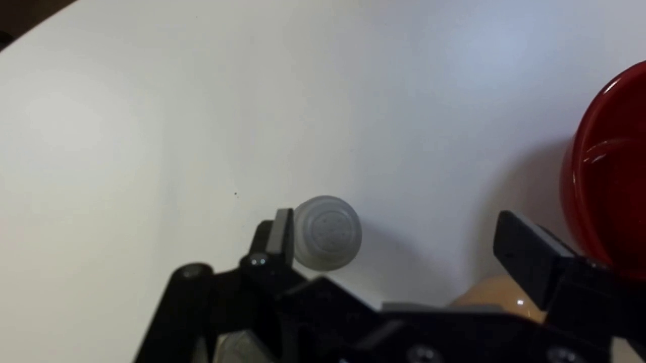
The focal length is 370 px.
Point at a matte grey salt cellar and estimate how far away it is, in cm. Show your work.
Position in the image: (327, 233)
Edges: (327, 195), (328, 271)
Span in pixels = sqrt((328 - 327)^2 + (271 - 195)^2) = 76 px
True span ≈ 4.0 cm
Depth = focal length * true span / span in pixels = 370 * 4.0 / 76 = 19.5 cm
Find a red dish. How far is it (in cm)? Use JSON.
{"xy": [573, 186], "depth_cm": 20.4}
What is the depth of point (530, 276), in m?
0.134
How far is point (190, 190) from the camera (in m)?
0.252
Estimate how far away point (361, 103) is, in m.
0.267
